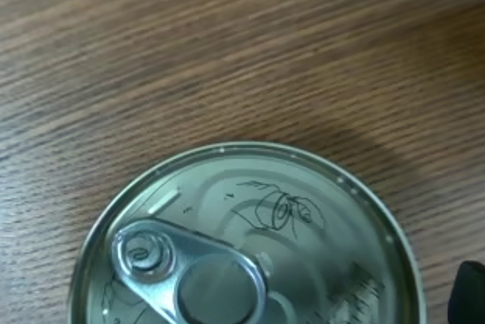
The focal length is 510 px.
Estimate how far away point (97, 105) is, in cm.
14.4
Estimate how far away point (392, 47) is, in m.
0.143
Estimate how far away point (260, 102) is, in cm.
14.3
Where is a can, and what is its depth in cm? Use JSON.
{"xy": [249, 290], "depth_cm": 11.0}
